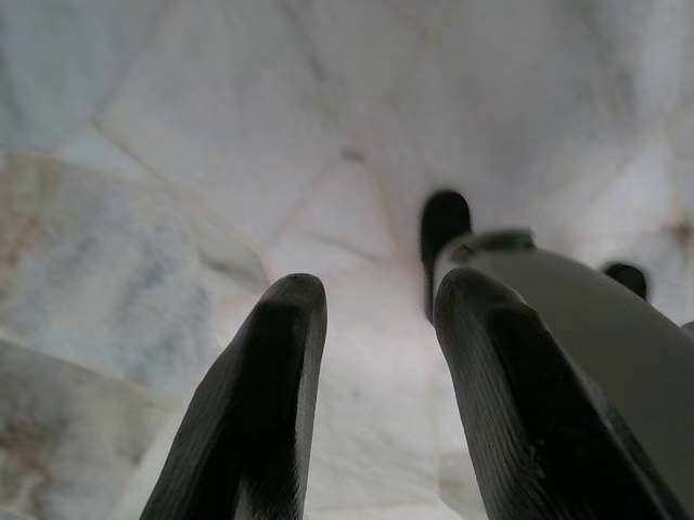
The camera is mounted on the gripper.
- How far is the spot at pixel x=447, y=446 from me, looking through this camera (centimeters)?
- 69.0 centimeters
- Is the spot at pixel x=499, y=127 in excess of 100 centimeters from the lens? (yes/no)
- No
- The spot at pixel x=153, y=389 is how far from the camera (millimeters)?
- 727 millimeters
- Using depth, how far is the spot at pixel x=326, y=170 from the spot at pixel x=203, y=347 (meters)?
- 0.340 meters
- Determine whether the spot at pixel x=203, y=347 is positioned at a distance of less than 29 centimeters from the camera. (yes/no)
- No
